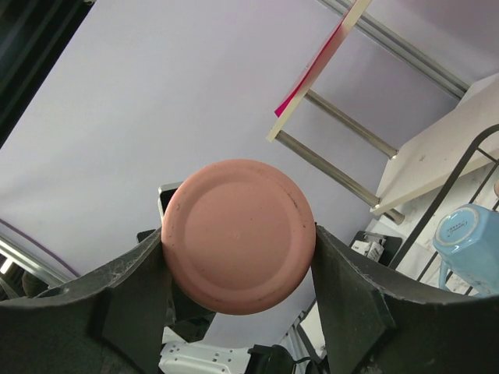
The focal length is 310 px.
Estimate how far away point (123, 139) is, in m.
0.800
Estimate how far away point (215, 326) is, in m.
0.832
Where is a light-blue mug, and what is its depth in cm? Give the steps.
Position in the image: (466, 235)
Endpoints: (465, 205), (465, 280)
Apparent size = 280 - 205 = 75 px
Actual size ≈ 7.5 cm
Distance = focal length × actual size / apparent size = 310 × 7.5 / 75 = 31.0 cm
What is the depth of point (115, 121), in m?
0.797
